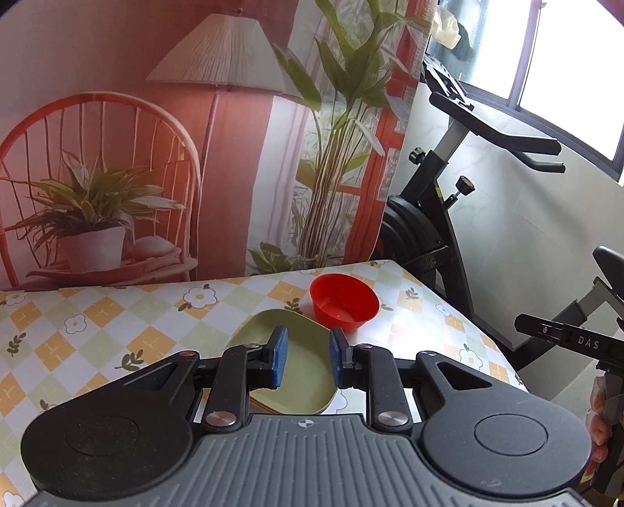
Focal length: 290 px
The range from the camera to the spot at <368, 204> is 75.2 centimetres.
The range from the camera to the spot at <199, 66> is 34.9 centimetres.
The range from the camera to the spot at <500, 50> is 75.8 centimetres.
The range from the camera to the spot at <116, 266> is 48.6 centimetres.
